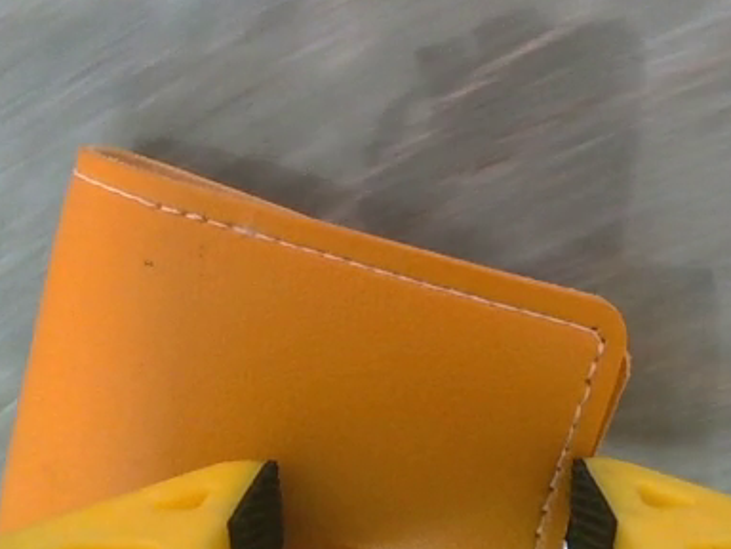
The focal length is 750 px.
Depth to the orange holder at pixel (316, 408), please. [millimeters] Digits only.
90
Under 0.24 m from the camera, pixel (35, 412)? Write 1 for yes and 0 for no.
1
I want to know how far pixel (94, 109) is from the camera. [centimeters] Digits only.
10.8
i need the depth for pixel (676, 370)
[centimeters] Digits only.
9.9
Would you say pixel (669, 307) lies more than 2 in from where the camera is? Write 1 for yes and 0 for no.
1
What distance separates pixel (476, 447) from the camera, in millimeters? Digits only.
86
